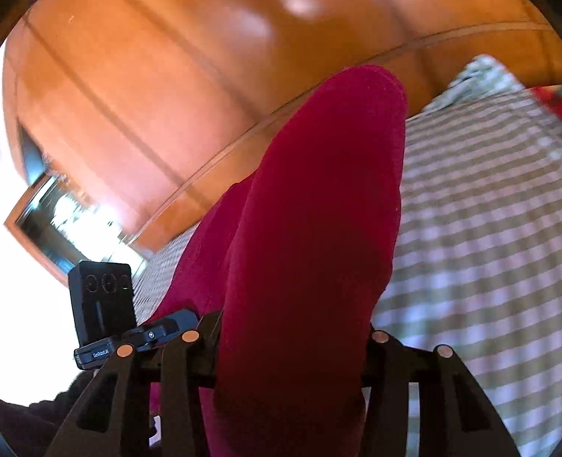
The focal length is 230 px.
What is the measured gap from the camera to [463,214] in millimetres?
211

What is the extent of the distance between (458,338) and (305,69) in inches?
19.55

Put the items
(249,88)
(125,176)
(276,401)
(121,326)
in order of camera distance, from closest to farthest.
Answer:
(276,401) → (121,326) → (249,88) → (125,176)

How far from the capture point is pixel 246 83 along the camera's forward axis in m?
0.43

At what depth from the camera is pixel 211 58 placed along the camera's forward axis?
38.2 centimetres

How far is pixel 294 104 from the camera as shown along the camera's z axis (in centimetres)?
45.1

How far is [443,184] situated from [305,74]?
0.34 m

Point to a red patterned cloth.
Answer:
(561, 104)

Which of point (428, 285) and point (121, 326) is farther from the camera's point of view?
point (428, 285)

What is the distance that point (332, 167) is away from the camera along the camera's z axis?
0.10 m

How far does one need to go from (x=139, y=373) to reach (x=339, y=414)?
0.08 m

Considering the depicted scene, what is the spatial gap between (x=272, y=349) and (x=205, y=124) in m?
0.59

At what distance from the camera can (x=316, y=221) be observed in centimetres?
8.8

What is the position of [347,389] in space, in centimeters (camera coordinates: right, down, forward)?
(2.4, 5.8, 6.5)

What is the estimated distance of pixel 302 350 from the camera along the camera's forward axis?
7.0 centimetres

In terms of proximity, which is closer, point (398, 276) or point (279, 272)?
point (279, 272)

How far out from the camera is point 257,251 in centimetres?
8.6

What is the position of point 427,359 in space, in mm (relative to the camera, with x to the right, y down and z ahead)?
(57, 50, 64)
